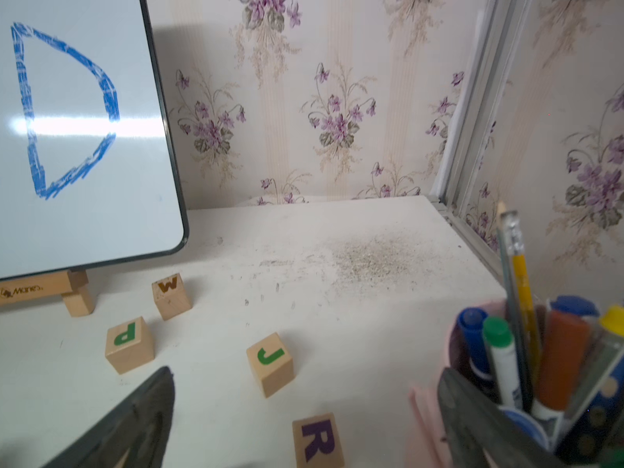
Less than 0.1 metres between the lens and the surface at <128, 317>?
no
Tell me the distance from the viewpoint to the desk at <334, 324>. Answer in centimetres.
27.2 centimetres
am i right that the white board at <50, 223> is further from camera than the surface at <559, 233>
no
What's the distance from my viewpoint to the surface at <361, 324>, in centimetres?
27.2 centimetres
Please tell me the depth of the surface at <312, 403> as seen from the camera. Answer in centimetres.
21.4 centimetres
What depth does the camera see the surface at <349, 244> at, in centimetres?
37.7 centimetres
